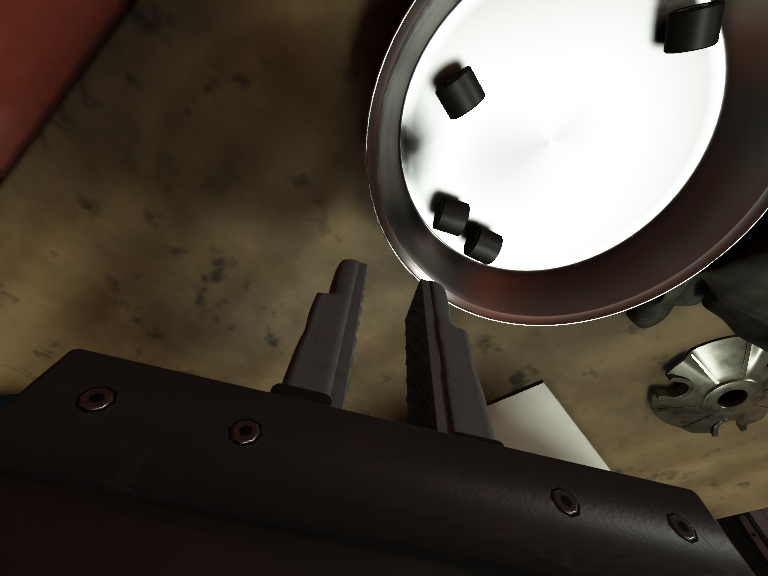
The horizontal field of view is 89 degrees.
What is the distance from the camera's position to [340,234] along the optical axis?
20.6 centimetres

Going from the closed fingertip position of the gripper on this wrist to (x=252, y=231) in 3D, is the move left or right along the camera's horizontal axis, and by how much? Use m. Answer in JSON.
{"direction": "left", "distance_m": 0.071}

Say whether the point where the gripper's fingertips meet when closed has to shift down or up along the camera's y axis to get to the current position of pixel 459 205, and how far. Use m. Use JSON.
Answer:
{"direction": "up", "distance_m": 0.037}

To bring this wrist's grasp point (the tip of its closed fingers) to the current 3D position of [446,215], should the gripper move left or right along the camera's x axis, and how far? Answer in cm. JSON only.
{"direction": "right", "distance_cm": 2.5}

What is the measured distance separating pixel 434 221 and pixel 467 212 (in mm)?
16

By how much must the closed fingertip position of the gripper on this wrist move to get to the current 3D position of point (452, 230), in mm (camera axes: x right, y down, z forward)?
(29, -27, 17)

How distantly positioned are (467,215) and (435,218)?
0.02m

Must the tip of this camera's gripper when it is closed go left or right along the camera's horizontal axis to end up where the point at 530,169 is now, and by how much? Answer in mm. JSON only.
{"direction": "right", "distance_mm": 62}

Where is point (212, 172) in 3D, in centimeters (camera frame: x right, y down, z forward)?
(-8.4, -5.7, 19.1)

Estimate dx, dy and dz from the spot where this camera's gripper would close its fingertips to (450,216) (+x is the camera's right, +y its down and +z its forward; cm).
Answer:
(2.7, -3.2, 1.4)

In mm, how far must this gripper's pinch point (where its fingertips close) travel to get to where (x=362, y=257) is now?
64

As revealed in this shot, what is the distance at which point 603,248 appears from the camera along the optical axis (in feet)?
0.62

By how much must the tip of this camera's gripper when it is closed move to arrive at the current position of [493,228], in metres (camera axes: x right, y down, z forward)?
(0.051, -0.030, 0.033)

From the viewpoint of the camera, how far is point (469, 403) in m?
0.09

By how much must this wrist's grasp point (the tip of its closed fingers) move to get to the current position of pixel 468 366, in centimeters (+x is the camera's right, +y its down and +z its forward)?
(2.2, 2.0, -4.5)

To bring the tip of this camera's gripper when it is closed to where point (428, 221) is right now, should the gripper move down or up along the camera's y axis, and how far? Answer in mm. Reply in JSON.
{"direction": "up", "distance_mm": 33}

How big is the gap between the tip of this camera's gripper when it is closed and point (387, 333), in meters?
0.09

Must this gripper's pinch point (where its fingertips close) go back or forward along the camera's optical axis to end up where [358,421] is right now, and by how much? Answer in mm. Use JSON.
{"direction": "back", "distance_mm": 89}

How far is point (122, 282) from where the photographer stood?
232 millimetres

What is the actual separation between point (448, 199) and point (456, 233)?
0.60 inches
